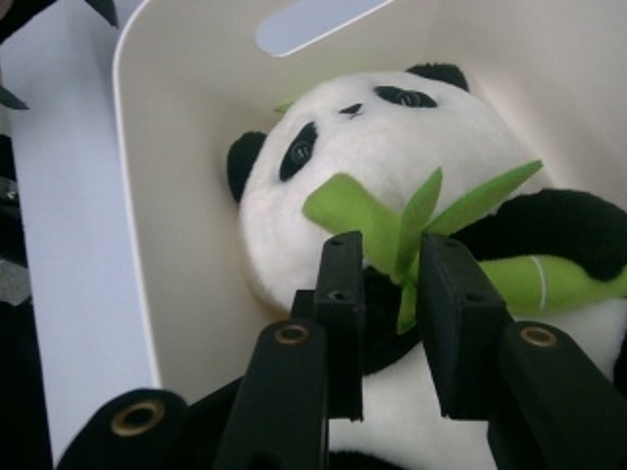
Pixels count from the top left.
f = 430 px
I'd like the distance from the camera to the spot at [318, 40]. Roughly 220 millimeters from the viewpoint.
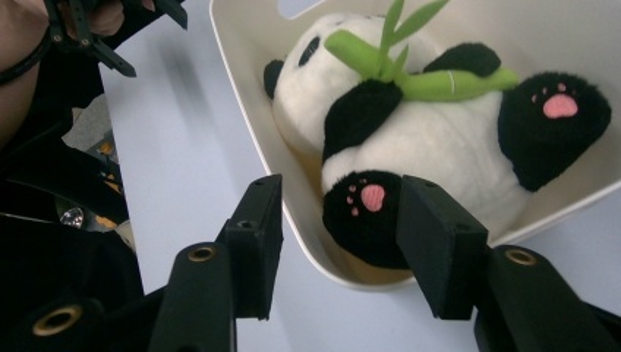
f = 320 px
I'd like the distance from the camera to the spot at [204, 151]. Roughly 385 millimeters from the viewpoint.
